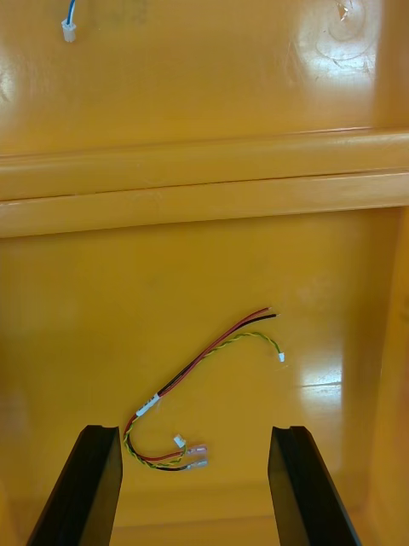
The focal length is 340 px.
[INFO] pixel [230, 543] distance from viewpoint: 28 cm
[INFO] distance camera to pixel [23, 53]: 18 cm
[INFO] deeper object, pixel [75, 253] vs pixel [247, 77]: pixel [75, 253]
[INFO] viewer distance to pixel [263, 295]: 23 cm
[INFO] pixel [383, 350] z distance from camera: 24 cm
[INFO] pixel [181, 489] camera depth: 28 cm
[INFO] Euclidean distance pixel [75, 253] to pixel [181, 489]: 21 cm
